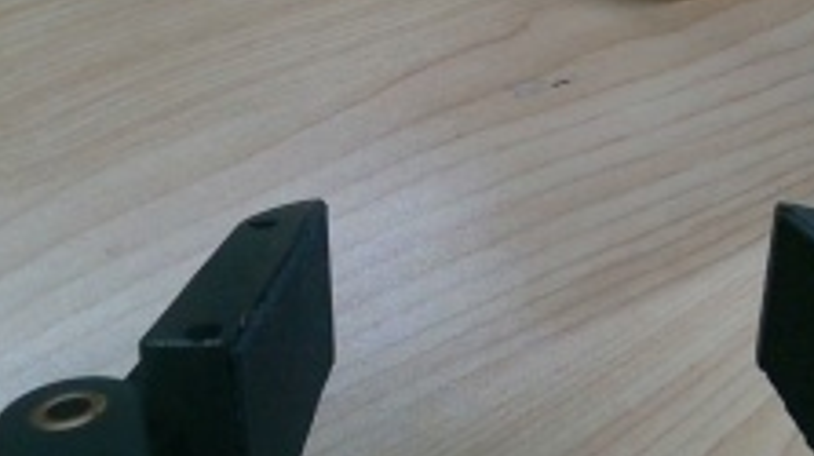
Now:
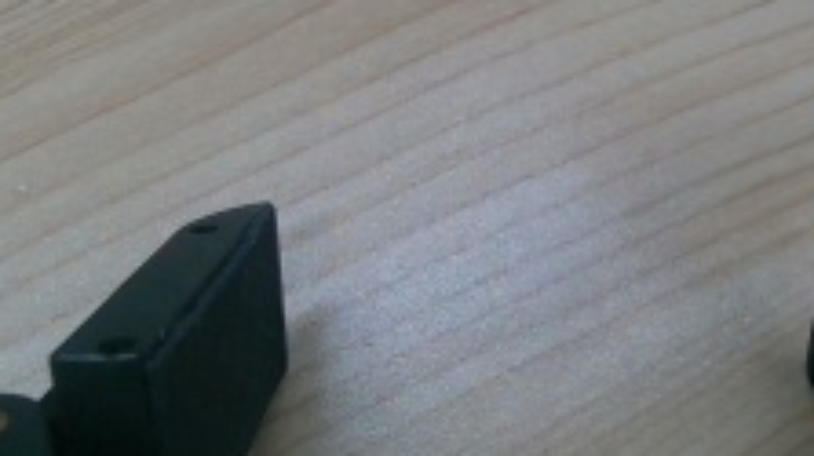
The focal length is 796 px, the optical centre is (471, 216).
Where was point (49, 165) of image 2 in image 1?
[129, 232]
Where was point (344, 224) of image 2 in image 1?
[344, 282]
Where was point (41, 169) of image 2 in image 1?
[124, 234]
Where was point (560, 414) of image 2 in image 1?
[485, 410]
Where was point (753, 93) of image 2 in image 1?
[609, 203]
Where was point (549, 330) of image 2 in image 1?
[478, 357]
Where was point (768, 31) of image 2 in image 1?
[620, 160]
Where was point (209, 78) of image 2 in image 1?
[242, 171]
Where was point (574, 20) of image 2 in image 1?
[495, 144]
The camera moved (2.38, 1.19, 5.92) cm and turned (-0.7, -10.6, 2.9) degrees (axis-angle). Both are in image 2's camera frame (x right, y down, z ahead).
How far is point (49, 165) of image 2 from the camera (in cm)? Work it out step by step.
Match in image 1: (129, 232)
Lens distortion: small
Without the rotation = (129, 232) rotated by (0.7, 10.6, -2.9) degrees = (293, 234)
Shift in x = 293 - 49 = 244 px
Pixels from centre = 293 - 471 = -178 px
Depth = (focal length × move right - pixels from centre × move ahead) / shift = (796 × 2.38 - (-178) × 5.92) / 244 = (1894.48 - (-1053.76)) / 244 = 2948.24 / 244 = 12.1 cm
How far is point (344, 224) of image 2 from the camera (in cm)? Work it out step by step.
Match in image 1: (344, 282)
Lens distortion: small
Without the rotation = (344, 282) rotated by (0.7, 10.6, -2.9) degrees = (496, 274)
Shift in x = 496 - 344 = 152 px
Pixels from centre = 496 - 471 = 25 px
Depth = (focal length × move right - pixels from centre × move ahead) / shift = (796 × 2.38 - 25 × 5.92) / 152 = (1894.48 - 148) / 152 = 1746.48 / 152 = 11.5 cm
